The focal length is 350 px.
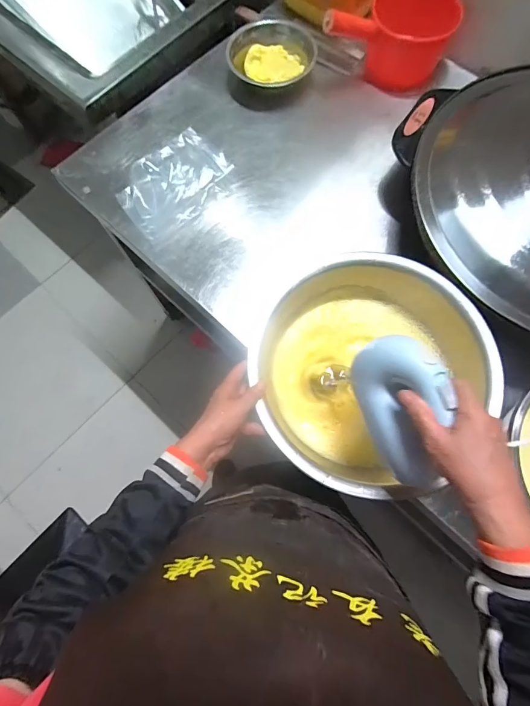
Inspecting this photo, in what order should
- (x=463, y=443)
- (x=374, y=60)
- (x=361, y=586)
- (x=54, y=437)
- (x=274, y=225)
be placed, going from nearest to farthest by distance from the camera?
(x=361, y=586) < (x=463, y=443) < (x=274, y=225) < (x=374, y=60) < (x=54, y=437)

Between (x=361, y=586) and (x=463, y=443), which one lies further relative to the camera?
(x=463, y=443)

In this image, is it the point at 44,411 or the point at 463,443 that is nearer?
the point at 463,443

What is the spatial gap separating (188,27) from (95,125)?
12.43 inches

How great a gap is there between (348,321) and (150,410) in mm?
1045

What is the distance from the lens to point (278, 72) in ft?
2.437

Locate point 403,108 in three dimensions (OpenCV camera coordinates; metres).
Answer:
(0.278, -0.491, 0.707)

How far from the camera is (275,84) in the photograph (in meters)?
0.736

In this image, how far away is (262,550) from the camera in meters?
0.305

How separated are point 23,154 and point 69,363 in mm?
1047

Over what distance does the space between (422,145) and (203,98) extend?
0.472 metres

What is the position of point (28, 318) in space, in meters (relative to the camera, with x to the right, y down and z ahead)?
(-0.946, -0.139, 1.413)

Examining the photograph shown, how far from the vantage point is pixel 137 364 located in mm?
1393

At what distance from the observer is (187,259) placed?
65.6 centimetres

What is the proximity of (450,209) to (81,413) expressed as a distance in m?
1.332

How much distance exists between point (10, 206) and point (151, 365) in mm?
1041

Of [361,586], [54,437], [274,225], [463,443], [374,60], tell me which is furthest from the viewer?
[54,437]

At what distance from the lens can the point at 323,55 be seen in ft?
2.584

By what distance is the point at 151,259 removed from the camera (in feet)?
2.166

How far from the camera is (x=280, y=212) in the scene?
0.686 metres

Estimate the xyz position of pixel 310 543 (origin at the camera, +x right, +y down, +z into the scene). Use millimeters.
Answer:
(44, 186, 344)

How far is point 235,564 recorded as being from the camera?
0.894ft
